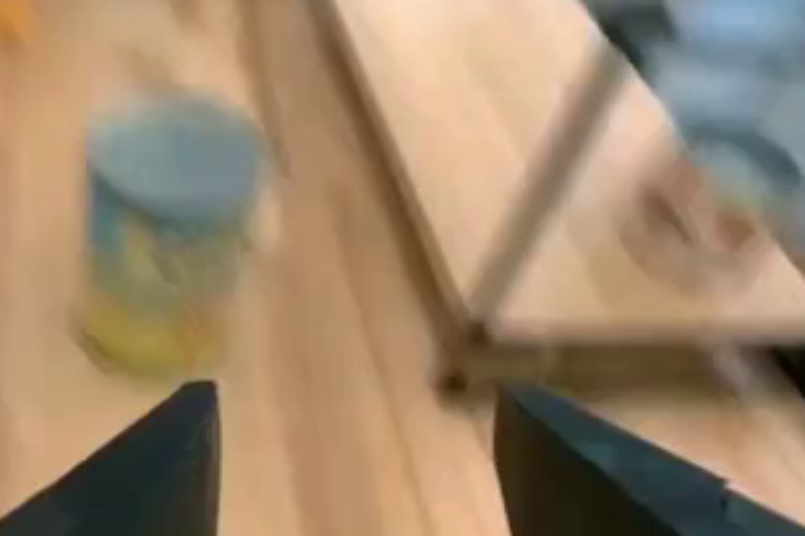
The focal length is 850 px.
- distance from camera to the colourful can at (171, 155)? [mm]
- I'd say 306 millimeters.
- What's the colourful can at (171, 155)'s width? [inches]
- Close to 2.1 inches.
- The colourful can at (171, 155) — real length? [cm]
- Roughly 11.1 centimeters at its longest.
